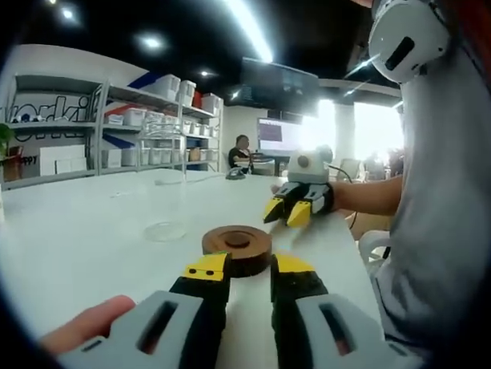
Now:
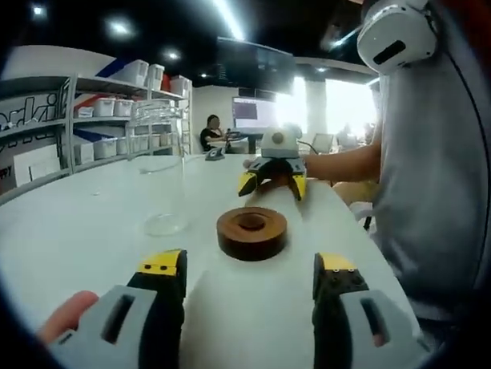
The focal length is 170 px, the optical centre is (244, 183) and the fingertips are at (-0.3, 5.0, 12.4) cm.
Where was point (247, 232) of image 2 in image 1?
[231, 248]
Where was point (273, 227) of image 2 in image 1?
[257, 246]
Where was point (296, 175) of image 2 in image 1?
[304, 201]
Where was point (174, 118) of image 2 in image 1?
[178, 135]
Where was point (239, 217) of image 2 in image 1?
[226, 234]
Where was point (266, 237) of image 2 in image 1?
[249, 254]
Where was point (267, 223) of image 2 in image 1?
[252, 241]
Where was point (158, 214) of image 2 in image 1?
[159, 222]
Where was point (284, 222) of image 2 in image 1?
[269, 242]
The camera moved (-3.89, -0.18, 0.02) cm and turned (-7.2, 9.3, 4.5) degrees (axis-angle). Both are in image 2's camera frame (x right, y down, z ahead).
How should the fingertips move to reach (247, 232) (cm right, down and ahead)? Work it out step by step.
In image 1: (231, 248)
Lens distortion: small
With the camera's turn undone = (231, 248) rotated by (7.2, -9.3, -4.5) degrees = (208, 228)
Disparity in x = 208 - 247 = -39 px
Pixels from centre = 208 - 244 = -36 px
Depth = (focal length * move right - pixels from centre * move ahead) / disparity = (170 * (-3.89) - (-36) * 0.02) / (-39) = (-661.3 - (-0.72)) / (-39) = -660.58 / (-39) = 16.9 cm
Right of the camera = (x - centre x) * depth / focal length = (247 - 244) * 16.9 / 170 = 0.3 cm
Down from the camera = (y - centre y) * depth / focal length = (232 - 183) * 16.9 / 170 = 4.9 cm
From the fingertips = (right, down, depth) - fingertips = (0.3, 4.9, 16.9) - (-0.3, 5.0, 12.4) = (0.6, -0.1, 4.5) cm
If I closed now, would that point be between the fingertips? no
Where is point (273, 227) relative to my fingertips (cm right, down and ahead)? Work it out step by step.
In image 1: (257, 246)
Lens distortion: small
With the camera's turn undone = (257, 246) rotated by (7.2, -9.3, -4.5) degrees = (233, 222)
Disparity in x = 233 - 273 = -40 px
Pixels from centre = 233 - 244 = -11 px
Depth = (focal length * move right - pixels from centre * move ahead) / disparity = (170 * (-3.89) - (-11) * 0.02) / (-40) = (-661.3 - (-0.22)) / (-40) = -661.08 / (-40) = 16.5 cm
Right of the camera ~ 2.9 cm
Down from the camera ~ 4.4 cm
From the fingertips = (right, down, depth) - fingertips = (2.9, 4.4, 16.5) - (-0.3, 5.0, 12.4) = (3.2, -0.6, 4.1) cm
If I closed now, would that point be between the fingertips? no
